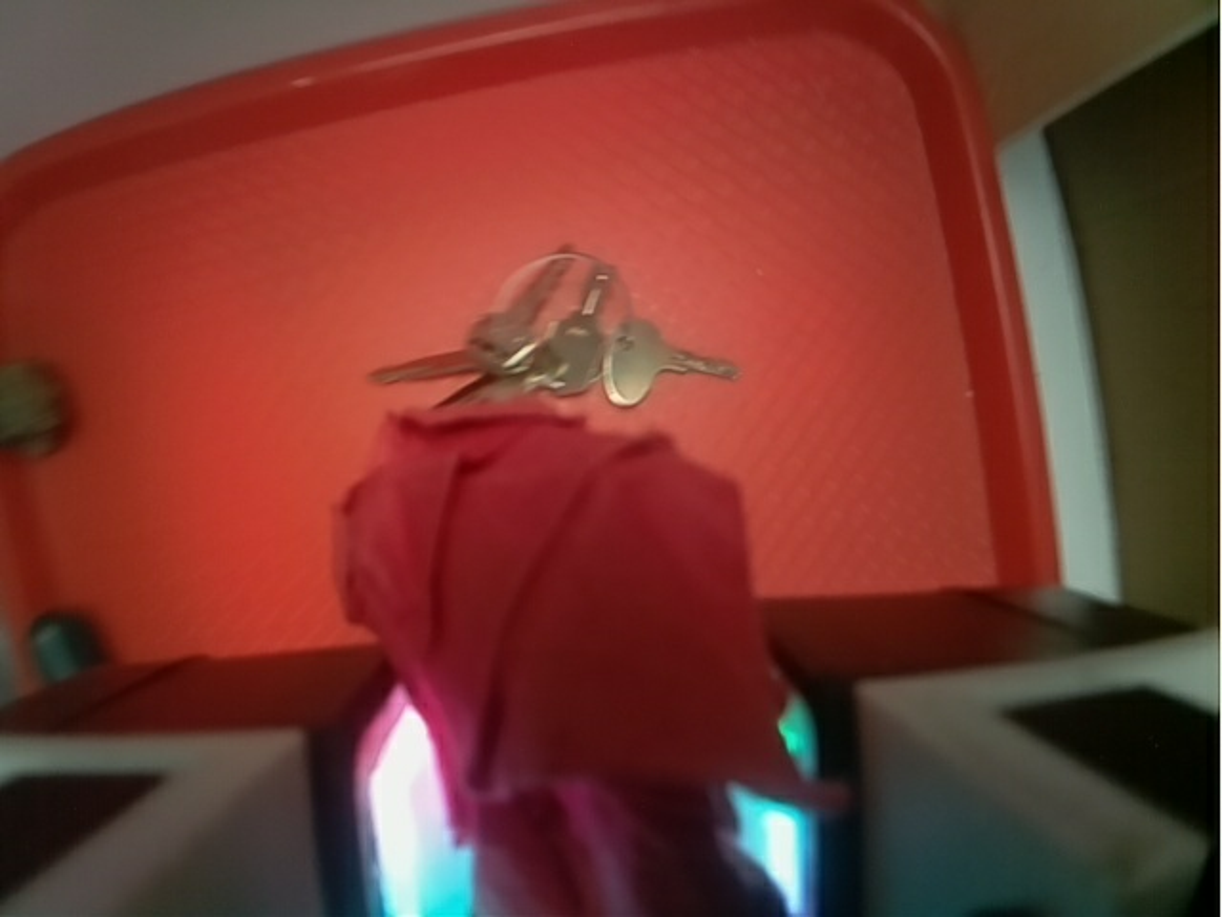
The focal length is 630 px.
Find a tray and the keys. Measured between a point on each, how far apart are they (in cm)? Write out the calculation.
Tray: pixel (230, 230), depth: about 23.4 cm
Keys: pixel (564, 354), depth: about 23.8 cm
Offset in the image plane: about 13.7 cm
Depth offset = 23.8 - 23.4 = 0.4 cm
Straight-line distance = sqrt(offset in the image plane^2 + depth offset^2) = sqrt(13.7^2 + 0.4^2) = 13.7 cm
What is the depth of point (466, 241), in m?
0.237
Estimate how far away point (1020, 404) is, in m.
0.232
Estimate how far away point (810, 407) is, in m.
0.241
